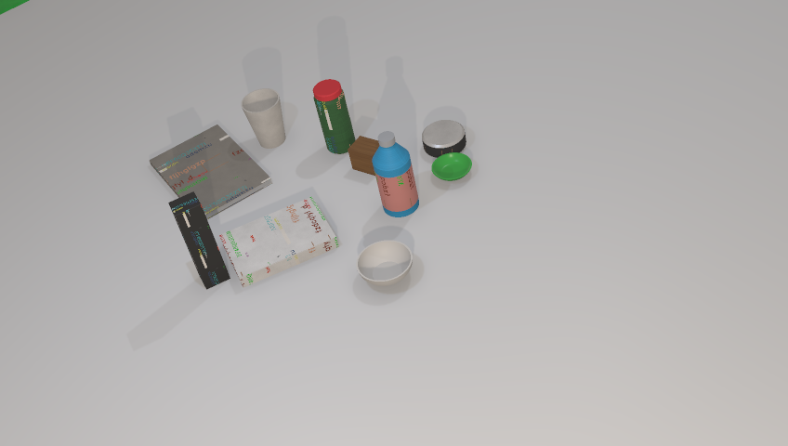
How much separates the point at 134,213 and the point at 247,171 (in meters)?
0.24

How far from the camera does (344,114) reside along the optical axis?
211.0cm

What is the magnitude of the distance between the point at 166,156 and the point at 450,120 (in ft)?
1.95

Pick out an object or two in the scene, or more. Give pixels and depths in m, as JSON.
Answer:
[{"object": "cup", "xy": [265, 116], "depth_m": 2.153}, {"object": "bottle", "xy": [395, 177], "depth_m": 1.941}]

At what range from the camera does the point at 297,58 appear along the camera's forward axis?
96.17 inches

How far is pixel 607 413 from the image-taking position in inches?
63.95

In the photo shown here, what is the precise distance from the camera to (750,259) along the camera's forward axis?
1.79 m

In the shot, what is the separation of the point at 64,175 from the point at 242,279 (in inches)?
22.84

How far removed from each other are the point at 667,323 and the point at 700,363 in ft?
0.30

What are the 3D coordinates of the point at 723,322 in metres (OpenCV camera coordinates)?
(0.522, 0.158, 1.710)

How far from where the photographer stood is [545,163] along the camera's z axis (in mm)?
2048

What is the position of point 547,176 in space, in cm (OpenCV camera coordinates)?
(28.8, -8.8, 202.3)

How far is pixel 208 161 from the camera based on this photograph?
86.81 inches

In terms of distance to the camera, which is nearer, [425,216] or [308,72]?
[425,216]

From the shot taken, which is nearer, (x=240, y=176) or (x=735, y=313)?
(x=735, y=313)

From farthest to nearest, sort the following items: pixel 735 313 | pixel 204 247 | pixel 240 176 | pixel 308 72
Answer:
pixel 308 72 → pixel 240 176 → pixel 204 247 → pixel 735 313

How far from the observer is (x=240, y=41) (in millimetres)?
2533

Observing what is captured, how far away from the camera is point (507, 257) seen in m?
1.89
